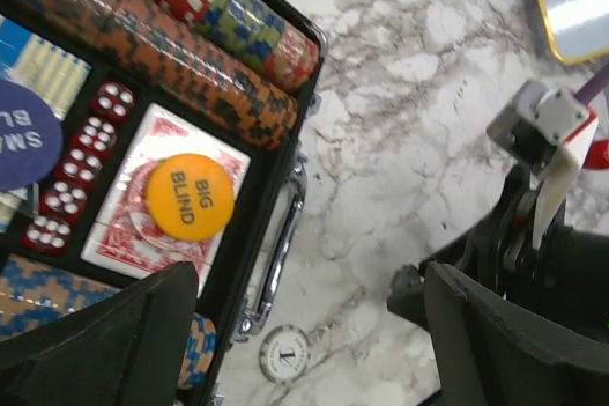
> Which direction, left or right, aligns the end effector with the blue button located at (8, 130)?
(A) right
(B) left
(B) left
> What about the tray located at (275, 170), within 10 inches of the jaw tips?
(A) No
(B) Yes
(B) Yes
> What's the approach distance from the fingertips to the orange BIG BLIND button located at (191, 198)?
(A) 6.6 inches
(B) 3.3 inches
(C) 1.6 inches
(B) 3.3 inches
